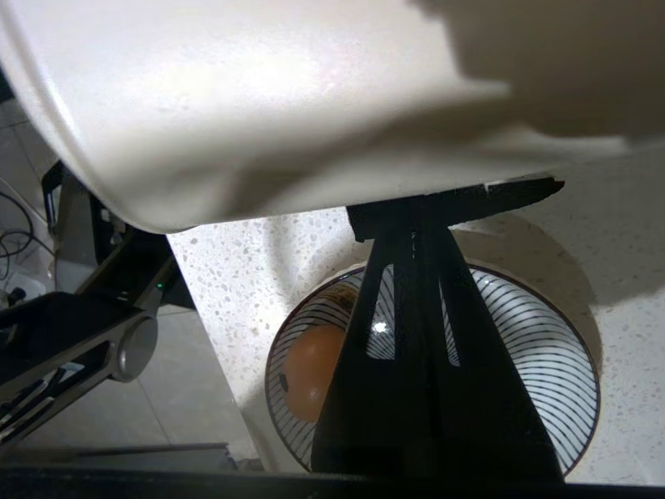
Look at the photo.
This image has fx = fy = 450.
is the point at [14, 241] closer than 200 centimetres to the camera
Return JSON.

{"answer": true}

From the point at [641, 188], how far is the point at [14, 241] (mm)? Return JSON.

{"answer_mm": 1431}

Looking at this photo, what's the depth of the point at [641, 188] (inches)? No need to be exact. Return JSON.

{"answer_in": 8}

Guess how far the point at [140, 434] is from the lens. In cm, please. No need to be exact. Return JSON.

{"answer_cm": 146}

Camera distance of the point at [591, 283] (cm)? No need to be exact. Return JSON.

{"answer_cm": 22}

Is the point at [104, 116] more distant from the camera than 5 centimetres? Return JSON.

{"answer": true}

